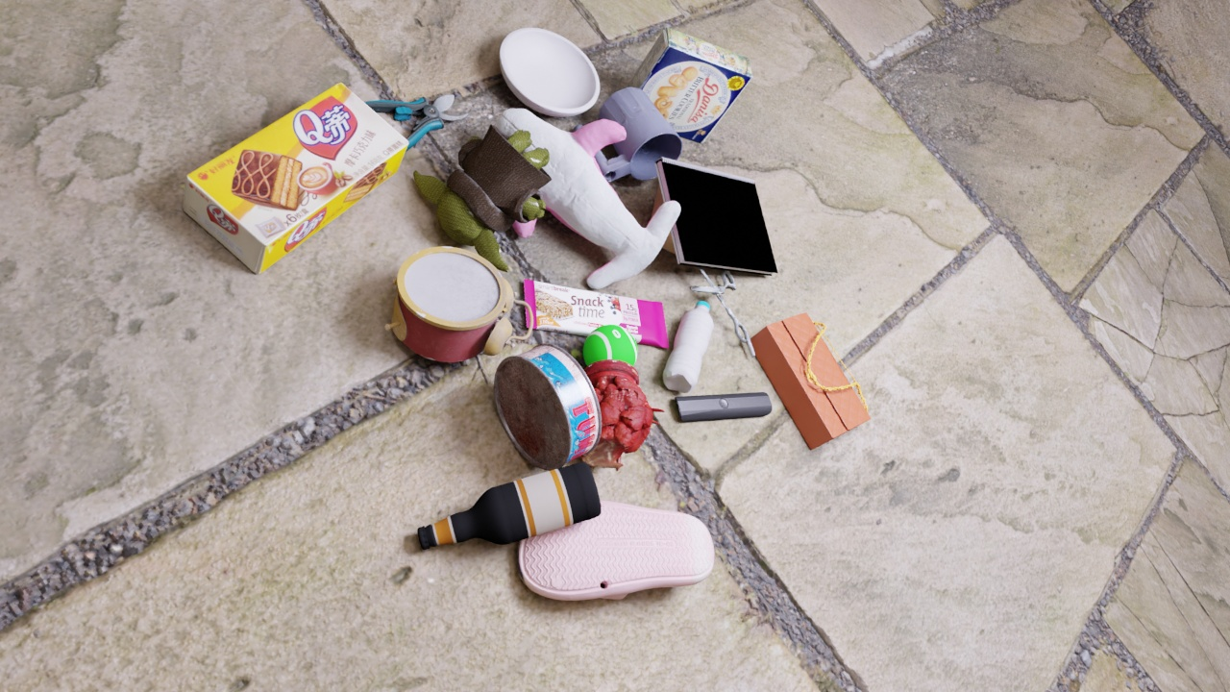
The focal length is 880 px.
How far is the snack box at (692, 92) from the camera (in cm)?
128.5
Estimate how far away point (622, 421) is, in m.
0.96
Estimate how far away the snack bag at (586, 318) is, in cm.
110.7
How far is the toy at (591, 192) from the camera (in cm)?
114.0
